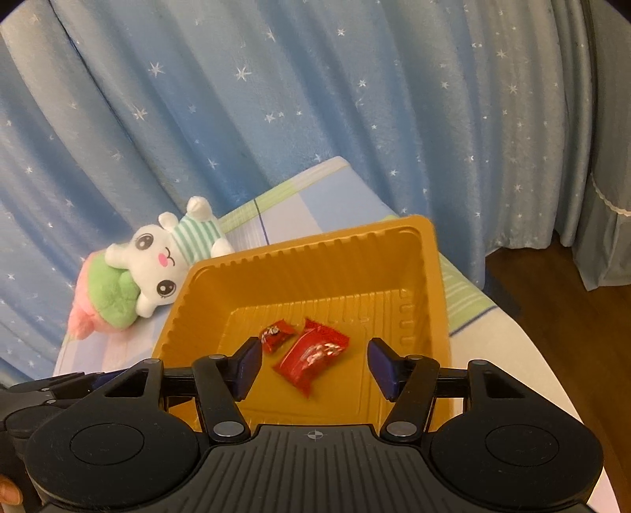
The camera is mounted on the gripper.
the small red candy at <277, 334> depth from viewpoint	11.2 in
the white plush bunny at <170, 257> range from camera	15.1 in
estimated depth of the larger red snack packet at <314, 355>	9.3 in
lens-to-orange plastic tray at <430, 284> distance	7.5 in
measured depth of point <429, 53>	17.3 in
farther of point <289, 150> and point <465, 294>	point <289, 150>
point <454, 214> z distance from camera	30.2 in
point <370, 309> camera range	11.0 in
